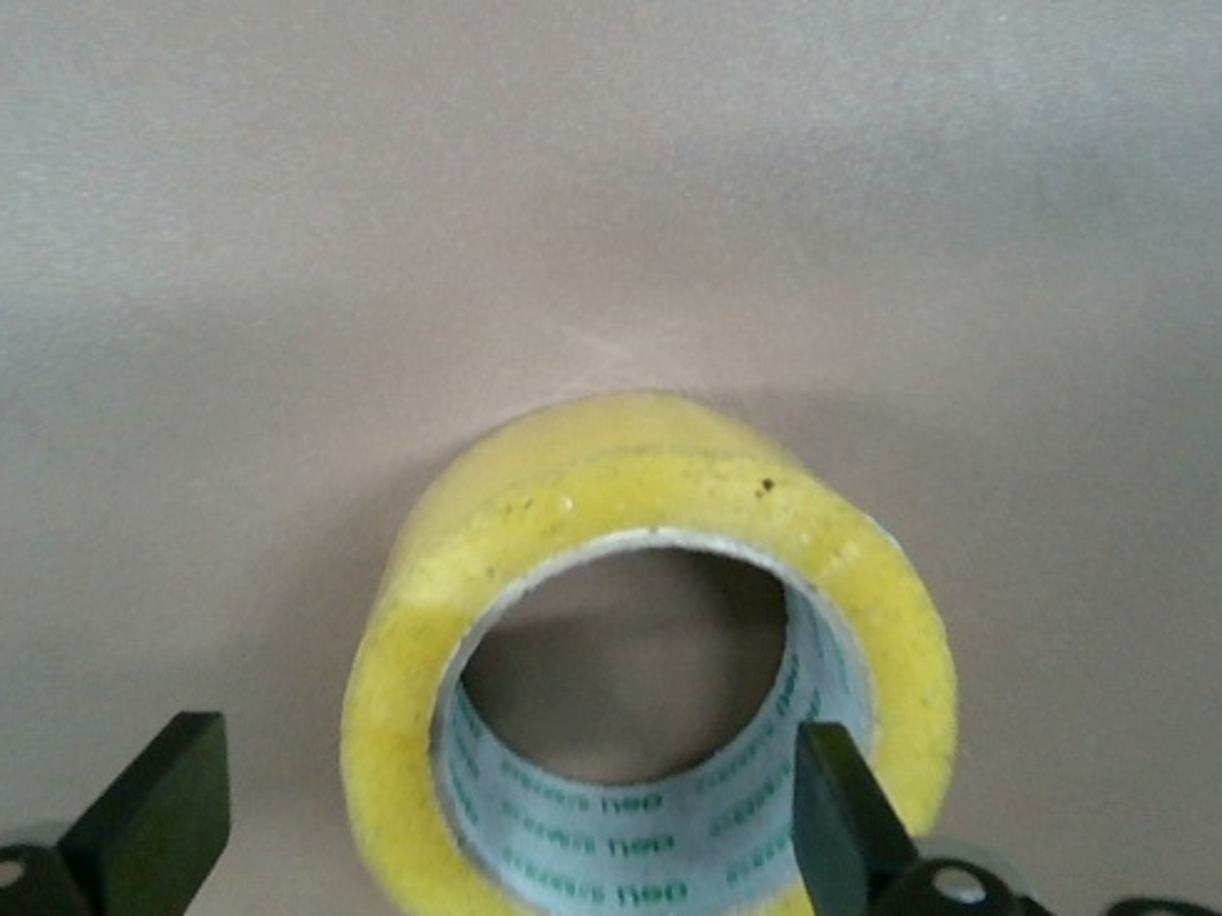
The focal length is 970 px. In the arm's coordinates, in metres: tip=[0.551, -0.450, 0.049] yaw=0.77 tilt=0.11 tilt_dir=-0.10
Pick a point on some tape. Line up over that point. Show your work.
Tape: at (561, 884)
Where the gripper would land: (510, 659)
Gap right in the image ≈ 0.007 m
Gap up in the image ≈ -0.027 m
Image right, in the arm's axes = (cos(yaw), sin(yaw)) = (cos(0.77), sin(0.77)) = (0.718, 0.696)
Image up, in the arm's axes = (-sin(yaw), cos(yaw)) = (-0.696, 0.718)
Move = gap right × image right + gap up × image up = 0.007 × (0.718, 0.696) + (-0.027) × (-0.696, 0.718) = (0.024, -0.015) m
Target = tip + move = (0.551, -0.450) + (0.024, -0.015) = (0.575, -0.465) m
Distance to move = √(0.024² + (-0.015)²) = 0.028 m
Already lined up (within 0.02 m)? 0.028 ≥ 0.02, so no
